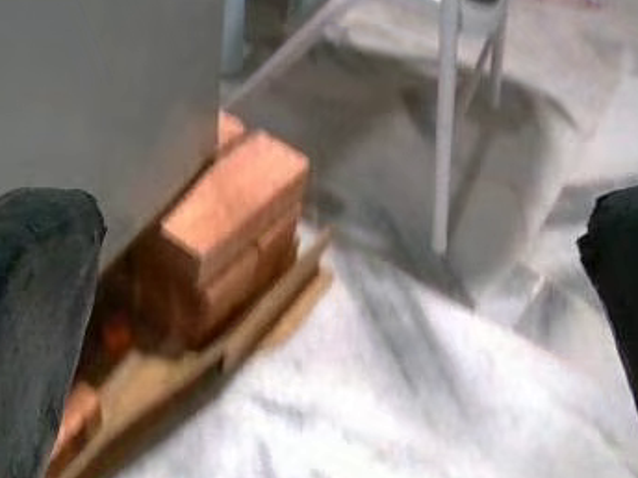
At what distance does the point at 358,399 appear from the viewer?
92.6 centimetres

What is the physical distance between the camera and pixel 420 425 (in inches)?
36.13

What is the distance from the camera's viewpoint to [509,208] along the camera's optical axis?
1158mm

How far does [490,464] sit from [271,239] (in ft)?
1.192

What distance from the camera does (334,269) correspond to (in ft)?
3.421

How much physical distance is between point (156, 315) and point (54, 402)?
84.3 cm

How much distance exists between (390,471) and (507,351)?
0.232 metres

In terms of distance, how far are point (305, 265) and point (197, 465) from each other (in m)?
0.278

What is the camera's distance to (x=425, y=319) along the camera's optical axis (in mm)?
1010

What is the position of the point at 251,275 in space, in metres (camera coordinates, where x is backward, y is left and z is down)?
(-0.912, 0.082, 0.042)

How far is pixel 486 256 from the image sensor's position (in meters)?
1.092

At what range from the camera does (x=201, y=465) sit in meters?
0.853

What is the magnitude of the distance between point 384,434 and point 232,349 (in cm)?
20.4

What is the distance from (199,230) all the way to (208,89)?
0.154m

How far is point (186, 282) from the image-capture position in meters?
0.843

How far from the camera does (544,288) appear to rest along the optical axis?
3.505ft

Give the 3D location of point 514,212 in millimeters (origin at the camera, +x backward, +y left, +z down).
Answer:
(-1157, -299, -43)

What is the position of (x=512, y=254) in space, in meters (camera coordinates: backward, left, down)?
(-1.101, -0.280, 0.021)
